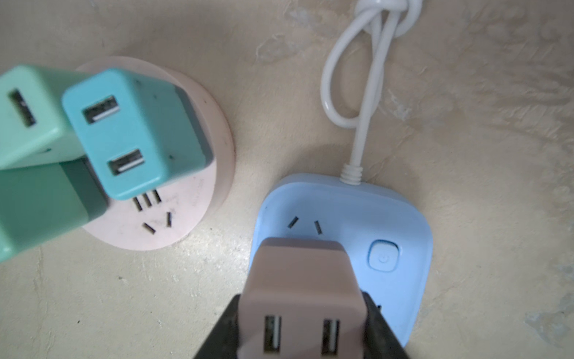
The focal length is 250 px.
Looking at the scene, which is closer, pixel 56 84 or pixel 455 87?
pixel 56 84

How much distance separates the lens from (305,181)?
13.1 centimetres

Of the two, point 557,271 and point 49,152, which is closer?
point 49,152

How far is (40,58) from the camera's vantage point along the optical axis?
6.48 inches

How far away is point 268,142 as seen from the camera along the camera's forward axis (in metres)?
0.157

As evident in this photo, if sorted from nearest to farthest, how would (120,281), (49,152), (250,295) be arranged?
(250,295) < (49,152) < (120,281)

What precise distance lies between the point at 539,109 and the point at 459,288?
114 millimetres

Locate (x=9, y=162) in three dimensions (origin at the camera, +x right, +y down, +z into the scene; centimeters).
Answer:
(-10.3, -0.6, 9.8)

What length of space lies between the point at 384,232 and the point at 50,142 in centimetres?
14.7

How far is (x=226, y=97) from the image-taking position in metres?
0.155

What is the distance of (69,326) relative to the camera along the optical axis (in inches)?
8.10

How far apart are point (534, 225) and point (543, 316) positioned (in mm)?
62

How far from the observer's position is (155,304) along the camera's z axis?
0.192 metres

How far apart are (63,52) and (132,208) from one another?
10.7 cm

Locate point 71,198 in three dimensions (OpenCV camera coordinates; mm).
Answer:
(-104, 9, 126)

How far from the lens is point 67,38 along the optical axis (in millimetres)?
160

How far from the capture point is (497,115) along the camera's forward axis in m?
0.138

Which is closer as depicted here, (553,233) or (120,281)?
(553,233)

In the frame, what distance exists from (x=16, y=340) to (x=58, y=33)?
0.228 metres

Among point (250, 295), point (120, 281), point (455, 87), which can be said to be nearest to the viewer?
point (250, 295)

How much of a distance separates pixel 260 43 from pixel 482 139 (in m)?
0.143

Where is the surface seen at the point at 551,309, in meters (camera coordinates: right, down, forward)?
(0.176, 0.081, 0.157)

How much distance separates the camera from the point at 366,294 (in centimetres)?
9.2
